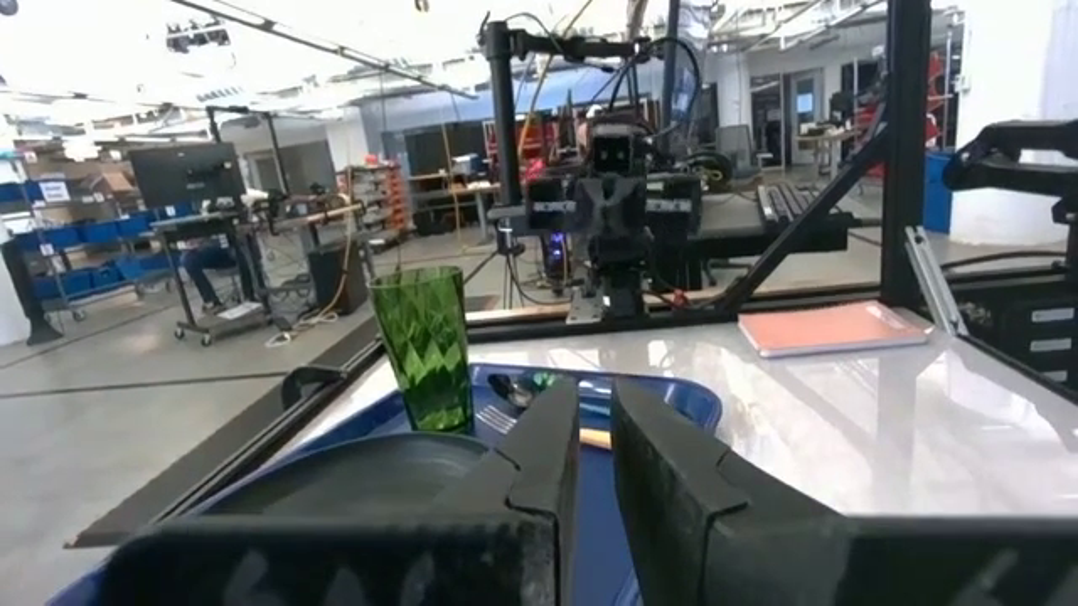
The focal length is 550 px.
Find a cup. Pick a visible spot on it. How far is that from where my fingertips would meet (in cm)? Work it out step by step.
Where the fingertips would meet: at (594, 403), depth ~ 11.0 cm
Cup: at (416, 295), depth ~ 49.8 cm
Forward = object depth - fingertip depth = 49.8 - 11.0 = 38.8 cm
Right of the fingertips ~ -12.6 cm
Down from the fingertips ~ -3.1 cm
Straight-line distance = sqrt(forward**2 + right**2 + down**2) = sqrt(38.8**2 + (-12.6)**2 + (-3.1)**2) = 40.9 cm
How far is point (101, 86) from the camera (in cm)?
470.0
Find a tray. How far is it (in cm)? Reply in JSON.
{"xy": [603, 578], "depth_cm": 32.7}
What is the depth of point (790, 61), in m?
4.764
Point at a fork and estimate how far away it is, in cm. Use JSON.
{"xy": [597, 438], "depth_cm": 47.0}
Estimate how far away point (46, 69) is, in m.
4.543
